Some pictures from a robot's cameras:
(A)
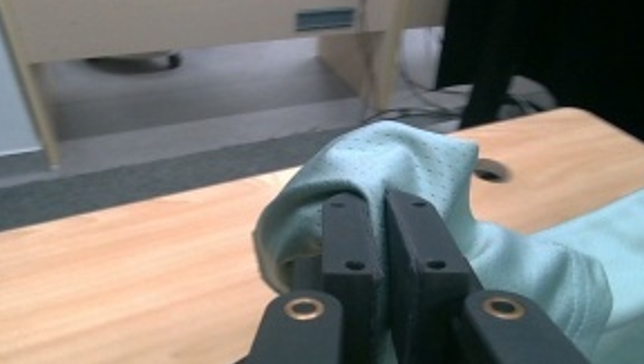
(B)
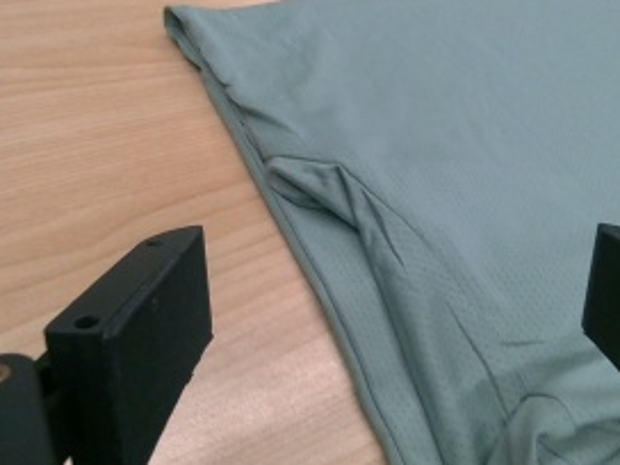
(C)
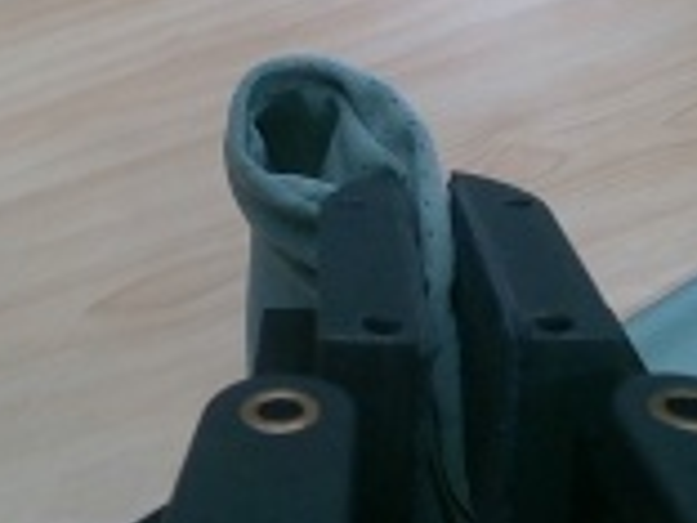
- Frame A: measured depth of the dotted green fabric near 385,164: 118 mm
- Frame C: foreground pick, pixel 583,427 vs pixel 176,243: pixel 583,427
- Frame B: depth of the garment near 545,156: 241 mm
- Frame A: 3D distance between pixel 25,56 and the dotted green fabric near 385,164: 1434 mm
